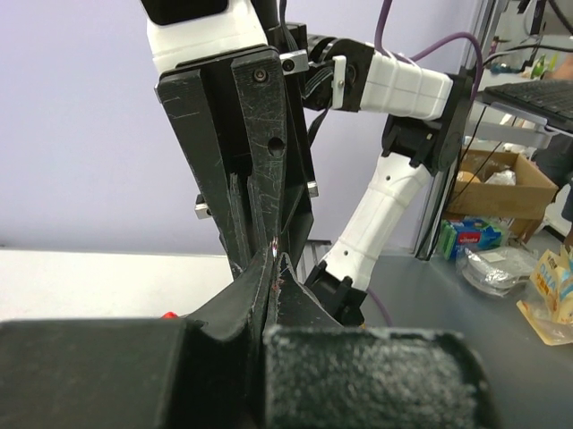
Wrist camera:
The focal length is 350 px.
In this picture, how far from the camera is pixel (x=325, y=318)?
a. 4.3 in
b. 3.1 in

b

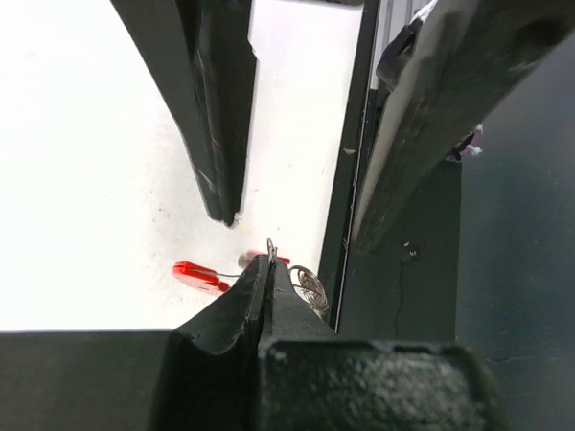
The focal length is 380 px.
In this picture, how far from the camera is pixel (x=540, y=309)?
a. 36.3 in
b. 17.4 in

b

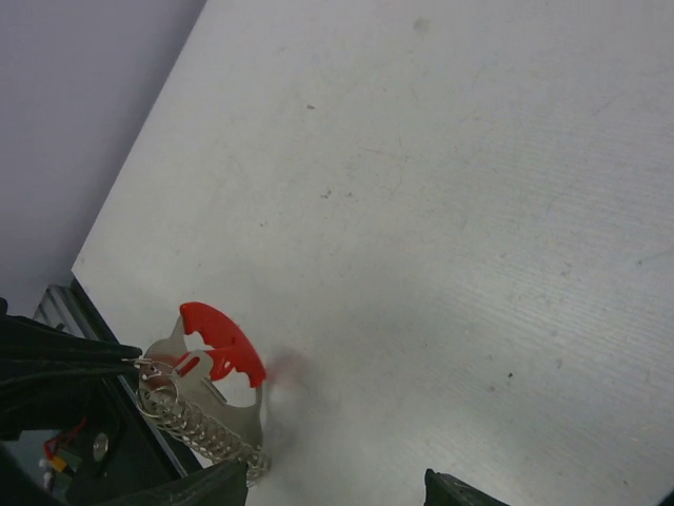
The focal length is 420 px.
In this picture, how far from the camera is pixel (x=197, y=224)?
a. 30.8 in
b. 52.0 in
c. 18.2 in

c

